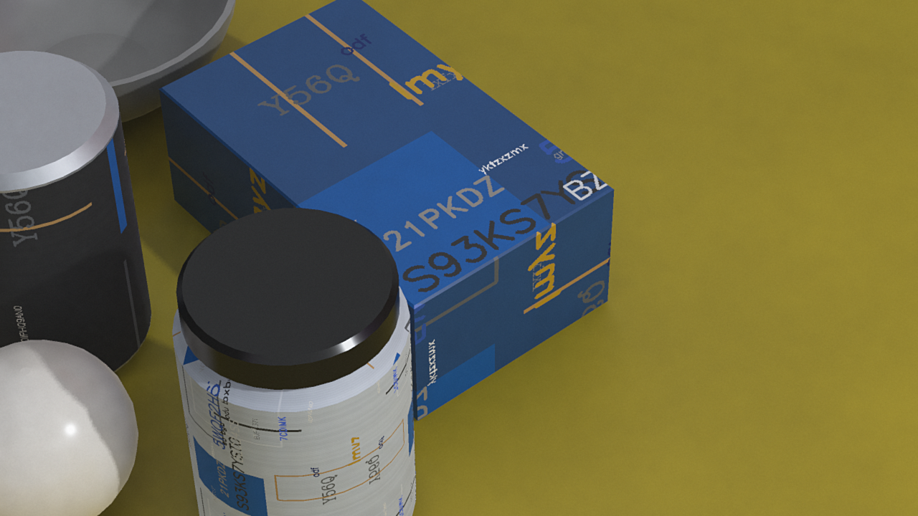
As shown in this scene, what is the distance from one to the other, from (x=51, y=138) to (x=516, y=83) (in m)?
0.254

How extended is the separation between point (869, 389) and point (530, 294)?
0.131 metres

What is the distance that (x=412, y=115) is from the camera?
0.800 meters

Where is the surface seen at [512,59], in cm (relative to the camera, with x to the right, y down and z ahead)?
(2.3, -8.7, 91.8)

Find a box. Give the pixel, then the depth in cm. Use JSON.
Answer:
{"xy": [404, 175], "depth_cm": 77.5}

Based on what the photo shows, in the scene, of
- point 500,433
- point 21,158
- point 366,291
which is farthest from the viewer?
point 500,433

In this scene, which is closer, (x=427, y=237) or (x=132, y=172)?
(x=427, y=237)

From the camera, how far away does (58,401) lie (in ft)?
2.274

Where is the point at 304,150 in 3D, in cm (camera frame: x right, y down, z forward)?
(-5.8, -4.0, 78.6)

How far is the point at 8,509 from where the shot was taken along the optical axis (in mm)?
697

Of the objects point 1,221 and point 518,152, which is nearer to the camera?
point 1,221

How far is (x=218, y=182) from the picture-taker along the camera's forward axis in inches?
31.90

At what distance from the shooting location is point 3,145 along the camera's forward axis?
0.713 metres

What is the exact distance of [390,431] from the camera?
68.1 cm

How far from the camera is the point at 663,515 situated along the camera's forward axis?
73.7 centimetres

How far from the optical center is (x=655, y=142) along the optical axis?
878 millimetres

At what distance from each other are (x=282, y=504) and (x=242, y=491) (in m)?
0.014

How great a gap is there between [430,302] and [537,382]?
71mm
